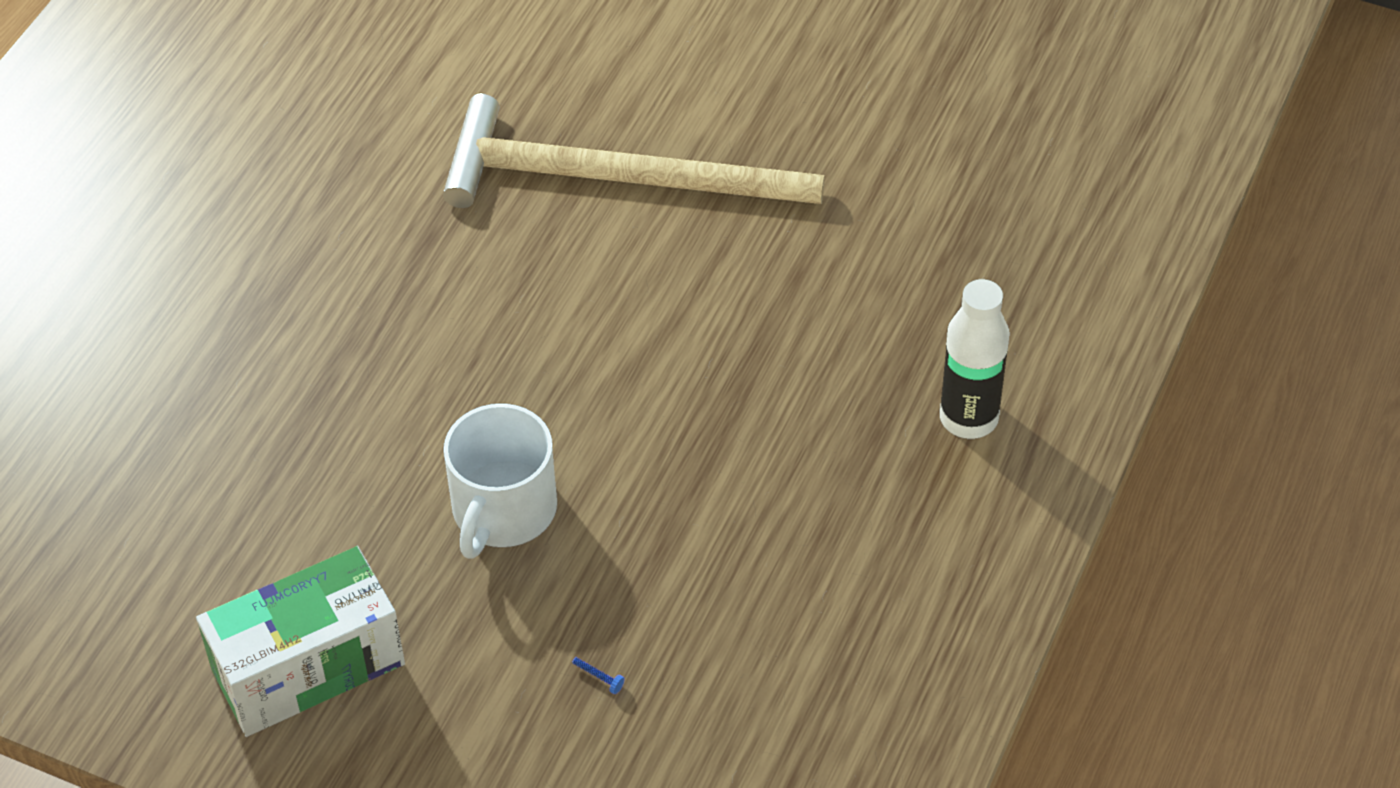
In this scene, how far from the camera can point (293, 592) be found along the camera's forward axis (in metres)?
1.983

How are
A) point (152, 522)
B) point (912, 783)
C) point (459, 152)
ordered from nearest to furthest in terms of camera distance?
point (912, 783)
point (152, 522)
point (459, 152)

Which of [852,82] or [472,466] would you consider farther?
[852,82]

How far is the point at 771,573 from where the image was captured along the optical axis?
2.077 meters

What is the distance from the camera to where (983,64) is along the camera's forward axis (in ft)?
7.903

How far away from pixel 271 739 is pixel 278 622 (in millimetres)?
92

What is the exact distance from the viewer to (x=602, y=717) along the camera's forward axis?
78.76 inches

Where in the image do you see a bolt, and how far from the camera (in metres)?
[601, 675], 2.012 metres

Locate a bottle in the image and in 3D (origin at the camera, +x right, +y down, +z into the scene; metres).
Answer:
(975, 362), at (0.212, -0.024, 2.078)

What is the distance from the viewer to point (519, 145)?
2.320m

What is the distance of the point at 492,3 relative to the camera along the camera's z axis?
246.3cm

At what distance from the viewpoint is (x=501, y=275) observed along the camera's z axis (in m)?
2.264

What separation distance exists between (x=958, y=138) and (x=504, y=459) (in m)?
0.516

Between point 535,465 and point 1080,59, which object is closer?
point 535,465

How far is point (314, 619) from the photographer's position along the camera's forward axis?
1.968 m

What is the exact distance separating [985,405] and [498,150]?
1.621 ft

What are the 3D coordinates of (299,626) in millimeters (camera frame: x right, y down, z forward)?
(-291, 169, 1965)

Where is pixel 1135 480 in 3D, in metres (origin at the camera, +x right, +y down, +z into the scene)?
(0.491, 0.098, 3.046)

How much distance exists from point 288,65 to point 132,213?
21.1cm
